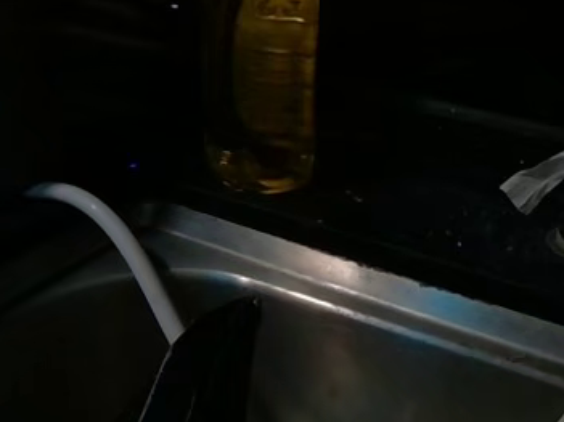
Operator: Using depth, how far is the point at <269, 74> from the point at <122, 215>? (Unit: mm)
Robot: 121 mm.
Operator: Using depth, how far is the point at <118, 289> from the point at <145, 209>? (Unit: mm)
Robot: 62 mm.
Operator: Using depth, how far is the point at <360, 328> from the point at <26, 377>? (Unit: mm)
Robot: 173 mm.
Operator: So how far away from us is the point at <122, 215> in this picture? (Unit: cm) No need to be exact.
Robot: 41 cm.
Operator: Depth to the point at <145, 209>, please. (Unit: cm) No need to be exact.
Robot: 42 cm.
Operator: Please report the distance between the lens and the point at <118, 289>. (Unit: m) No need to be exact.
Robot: 0.37 m.
